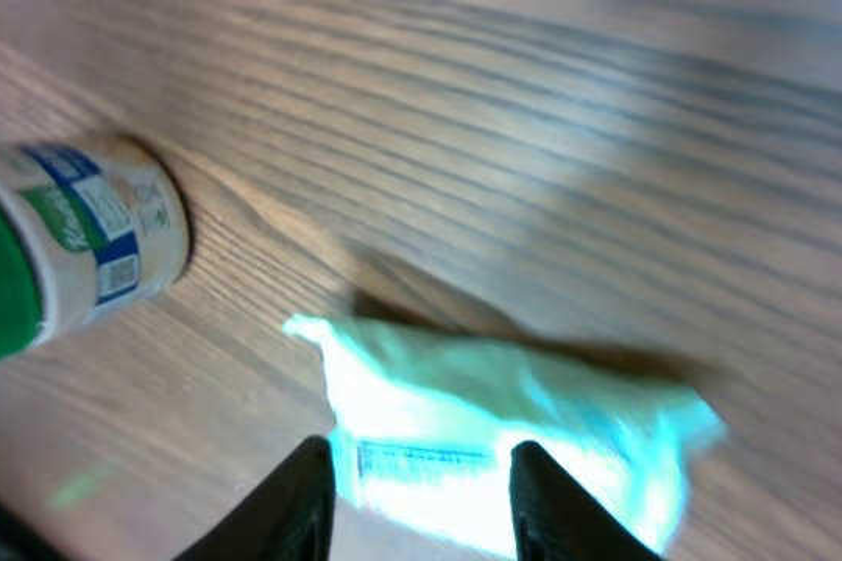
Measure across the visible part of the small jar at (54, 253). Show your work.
True span ≈ 6.4 cm
Edge pixels: (43, 143), (63, 332)
Apparent span = √((63 − 43)² + (332 − 143)²) = 190 px
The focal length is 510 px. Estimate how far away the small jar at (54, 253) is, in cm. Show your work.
Distance from the camera = focal length × true span / apparent span = 510 × 6.4 / 190 = 17.2 cm
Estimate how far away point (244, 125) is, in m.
0.176
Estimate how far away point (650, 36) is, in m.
0.120
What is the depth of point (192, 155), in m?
0.191
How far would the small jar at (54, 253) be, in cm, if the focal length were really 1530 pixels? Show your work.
Distance from the camera = focal length × true span / apparent span = 1530 × 6.4 / 190 = 51.5 cm
